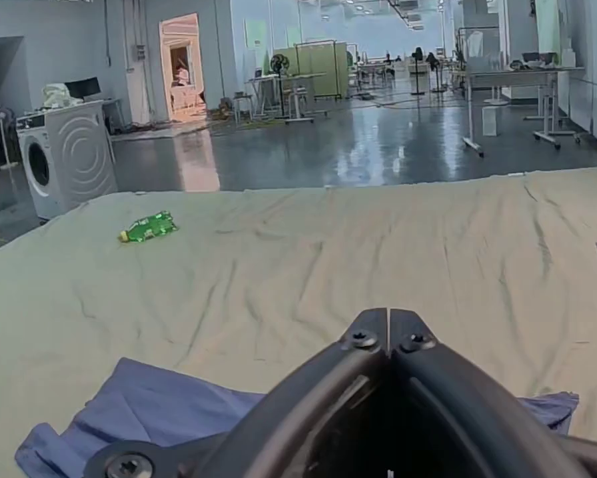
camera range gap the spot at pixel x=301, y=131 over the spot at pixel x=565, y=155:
2.60 m
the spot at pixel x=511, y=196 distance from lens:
0.92 m
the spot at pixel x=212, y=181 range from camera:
3.52 m
